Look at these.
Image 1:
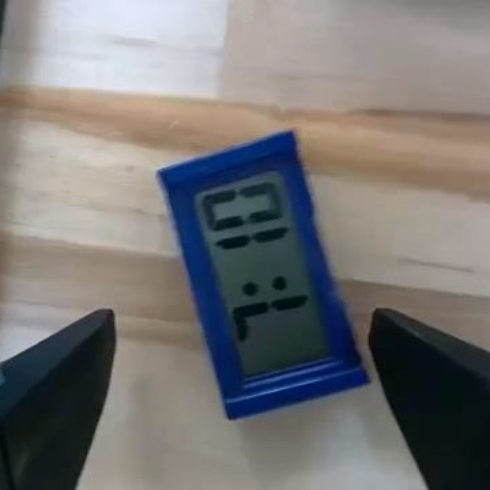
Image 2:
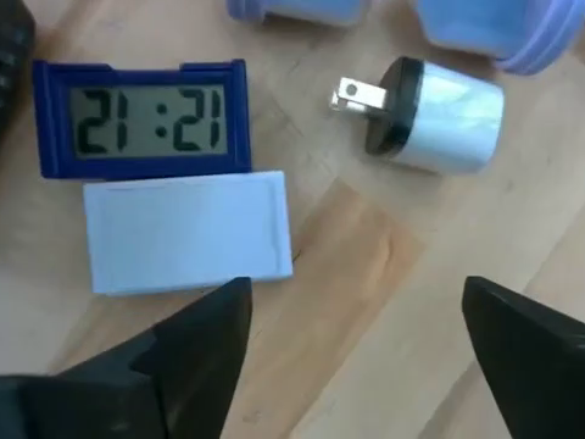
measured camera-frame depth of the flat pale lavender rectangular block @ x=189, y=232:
12 centimeters.
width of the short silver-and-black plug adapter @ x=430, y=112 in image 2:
3 centimeters.
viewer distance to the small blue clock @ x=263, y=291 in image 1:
11 centimeters.
